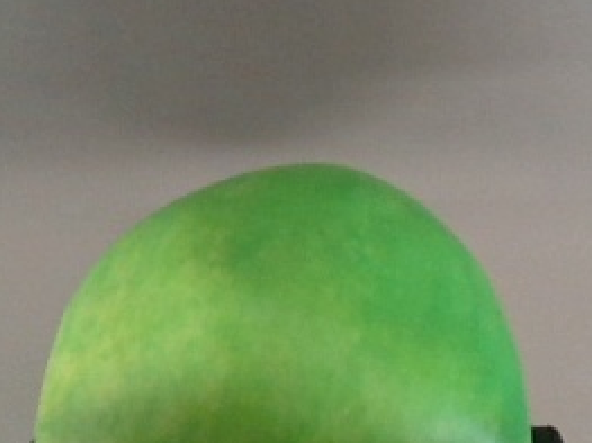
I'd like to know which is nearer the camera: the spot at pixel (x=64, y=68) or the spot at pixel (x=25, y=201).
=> Between the spot at pixel (x=64, y=68) and the spot at pixel (x=25, y=201), the one more in the foreground is the spot at pixel (x=64, y=68).
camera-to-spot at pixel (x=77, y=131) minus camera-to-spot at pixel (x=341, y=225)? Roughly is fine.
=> From the camera, the spot at pixel (x=77, y=131) is more distant than the spot at pixel (x=341, y=225) by 8 in.
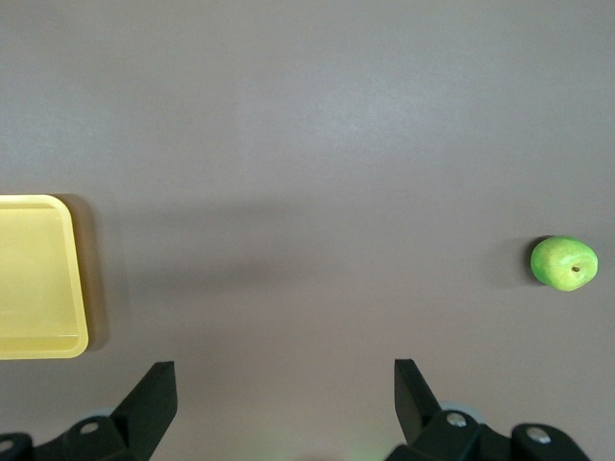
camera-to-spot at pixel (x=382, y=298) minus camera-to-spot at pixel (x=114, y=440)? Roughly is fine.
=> From the camera, the spot at pixel (x=382, y=298) is more distant than the spot at pixel (x=114, y=440) by 20 in.
